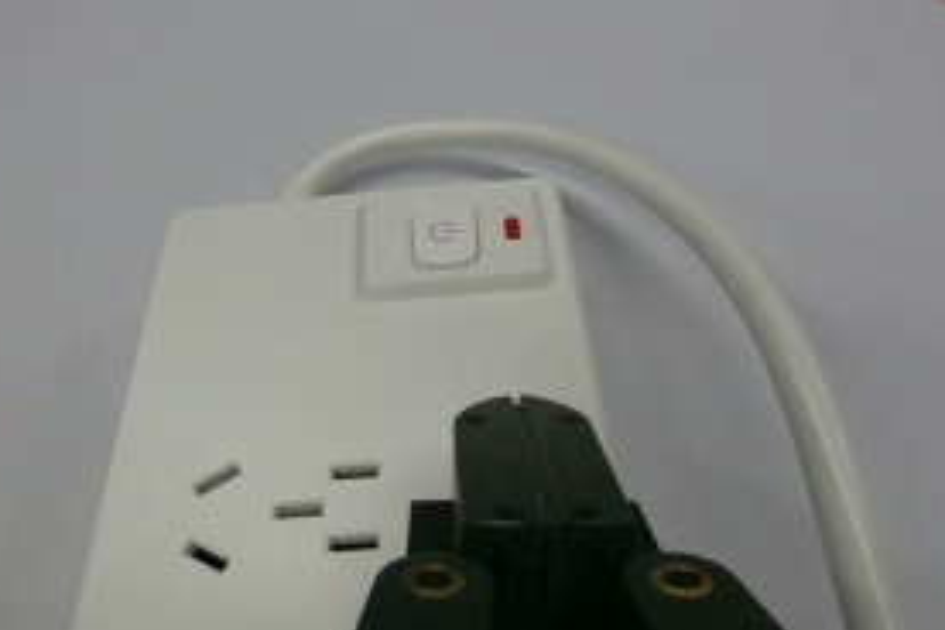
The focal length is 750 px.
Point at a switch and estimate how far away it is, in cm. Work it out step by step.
Pixel: (443, 220)
Edges: (412, 236), (477, 236)
Span in the image = 477 - 412 = 65 px
True span ~ 1.3 cm
Distance = focal length * true span / span in the image = 750 * 1.3 / 65 = 15.0 cm
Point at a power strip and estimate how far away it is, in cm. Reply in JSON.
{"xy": [357, 313], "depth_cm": 14.2}
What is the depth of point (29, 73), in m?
0.246
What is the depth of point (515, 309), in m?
0.139
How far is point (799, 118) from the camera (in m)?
0.205
